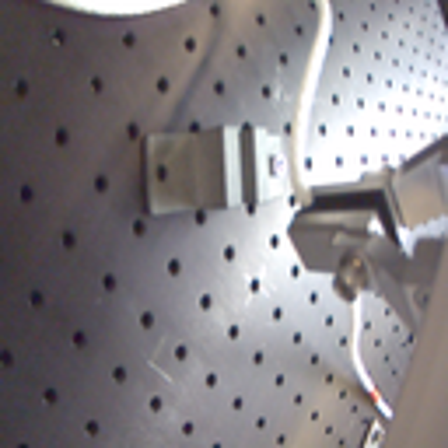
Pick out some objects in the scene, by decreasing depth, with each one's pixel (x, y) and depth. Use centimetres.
1. gray metal block: [180, 169]; 18.2 cm
2. gray metal block: [260, 152]; 18.0 cm

